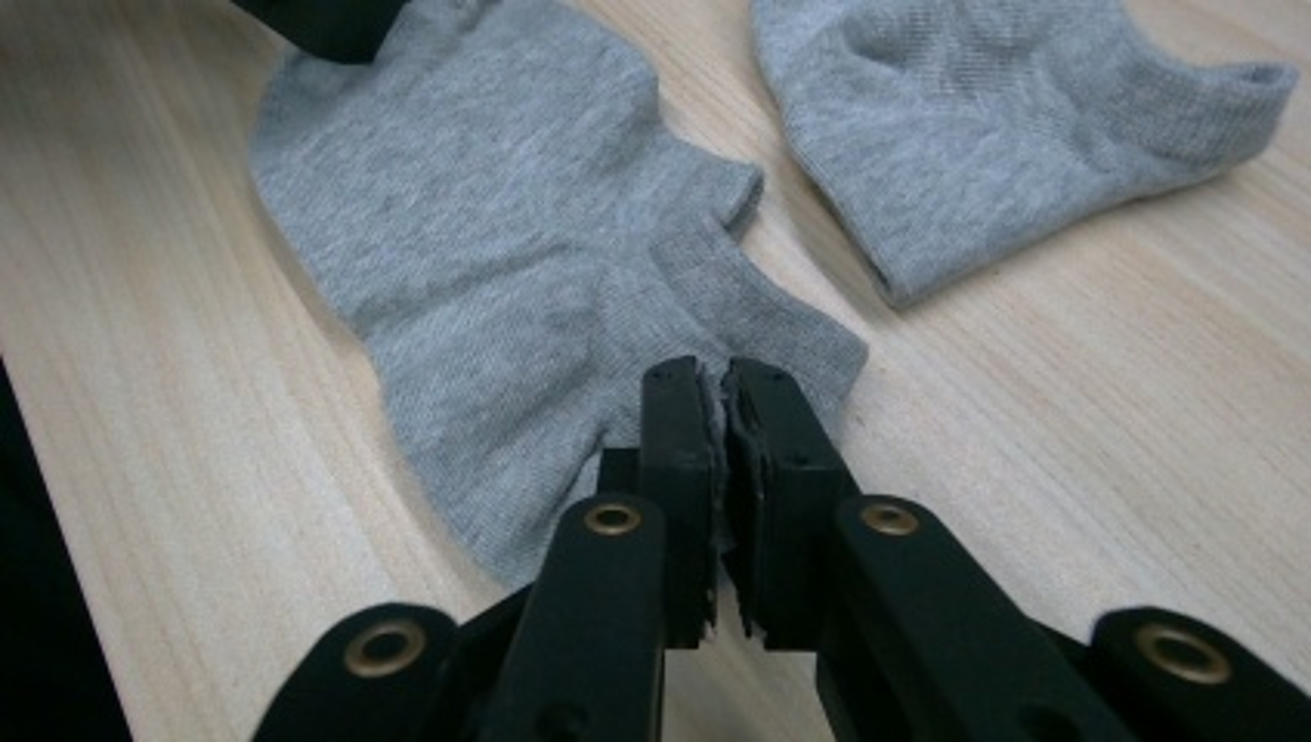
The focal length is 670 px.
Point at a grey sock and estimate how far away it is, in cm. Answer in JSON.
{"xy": [990, 115], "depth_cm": 13.0}
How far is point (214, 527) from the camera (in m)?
0.116
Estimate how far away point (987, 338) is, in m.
0.121
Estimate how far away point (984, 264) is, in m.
0.123
